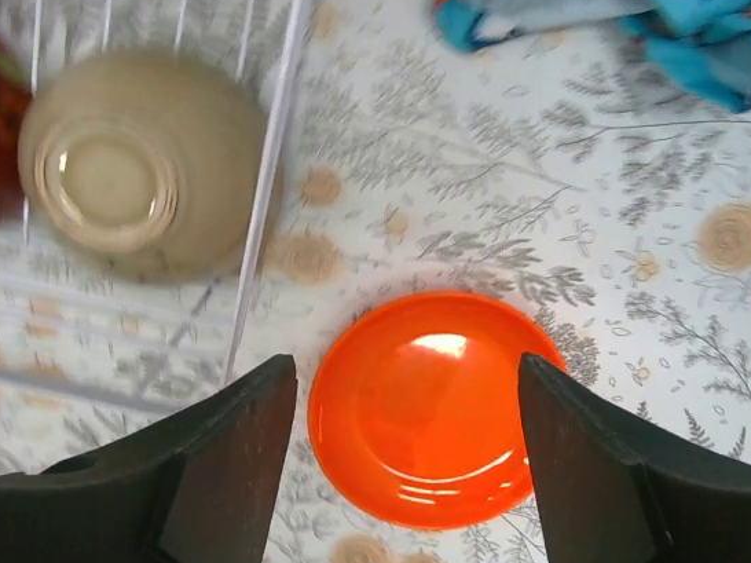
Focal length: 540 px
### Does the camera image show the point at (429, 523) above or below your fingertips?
The point at (429, 523) appears below the fingertips in the camera image.

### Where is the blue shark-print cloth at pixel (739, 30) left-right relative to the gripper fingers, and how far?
0.137 meters to the right to line up with the blue shark-print cloth at pixel (739, 30).

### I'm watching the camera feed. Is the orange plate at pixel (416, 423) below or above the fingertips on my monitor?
The orange plate at pixel (416, 423) appears below the fingertips in the image.

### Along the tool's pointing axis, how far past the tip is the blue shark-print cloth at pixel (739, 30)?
Around 0.146 meters forward.

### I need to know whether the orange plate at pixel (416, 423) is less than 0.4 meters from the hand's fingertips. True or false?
true

